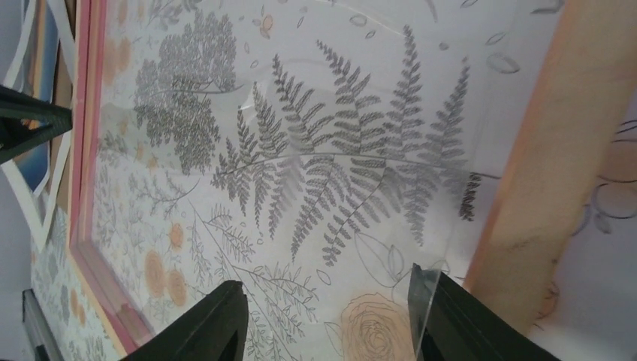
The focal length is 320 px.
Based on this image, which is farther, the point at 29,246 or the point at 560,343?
the point at 29,246

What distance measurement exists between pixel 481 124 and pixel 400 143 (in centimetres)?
2.8

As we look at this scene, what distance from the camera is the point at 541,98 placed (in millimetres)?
78

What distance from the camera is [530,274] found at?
8.5 centimetres

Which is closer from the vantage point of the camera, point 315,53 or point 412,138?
point 412,138

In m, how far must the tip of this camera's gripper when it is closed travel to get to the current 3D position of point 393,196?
0.047

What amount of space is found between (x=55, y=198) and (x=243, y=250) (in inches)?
18.36

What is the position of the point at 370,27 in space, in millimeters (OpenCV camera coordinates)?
(20, -61, 126)

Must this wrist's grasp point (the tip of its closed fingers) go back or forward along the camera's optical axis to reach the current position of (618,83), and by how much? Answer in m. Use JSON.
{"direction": "back", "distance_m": 0.021}

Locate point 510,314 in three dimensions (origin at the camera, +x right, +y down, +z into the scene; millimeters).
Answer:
(52, 36, 87)

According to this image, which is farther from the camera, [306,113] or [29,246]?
[29,246]

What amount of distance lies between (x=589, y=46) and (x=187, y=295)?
0.817 ft

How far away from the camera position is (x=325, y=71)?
14.2 cm

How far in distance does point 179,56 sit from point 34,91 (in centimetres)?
53.8

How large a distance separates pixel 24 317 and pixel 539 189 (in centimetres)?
101.5

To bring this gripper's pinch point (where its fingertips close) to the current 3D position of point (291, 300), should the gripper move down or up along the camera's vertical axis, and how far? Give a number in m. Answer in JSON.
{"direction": "down", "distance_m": 0.024}

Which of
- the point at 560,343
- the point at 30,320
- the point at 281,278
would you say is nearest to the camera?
the point at 560,343

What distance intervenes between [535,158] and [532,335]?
5.3 cm

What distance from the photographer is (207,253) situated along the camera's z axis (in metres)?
0.211

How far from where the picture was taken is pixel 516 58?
3.73 inches

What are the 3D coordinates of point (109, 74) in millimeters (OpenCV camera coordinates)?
(-216, -111, 327)

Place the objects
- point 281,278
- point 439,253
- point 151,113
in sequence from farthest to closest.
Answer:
point 151,113 > point 281,278 > point 439,253

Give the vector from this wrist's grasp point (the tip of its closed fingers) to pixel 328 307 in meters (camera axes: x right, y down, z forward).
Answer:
(0.002, 0.022, 0.050)

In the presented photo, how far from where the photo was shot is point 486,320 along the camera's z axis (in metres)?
0.063

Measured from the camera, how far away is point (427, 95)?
0.113m

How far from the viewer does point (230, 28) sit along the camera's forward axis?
18.7 centimetres

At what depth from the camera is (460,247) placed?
10.7 cm
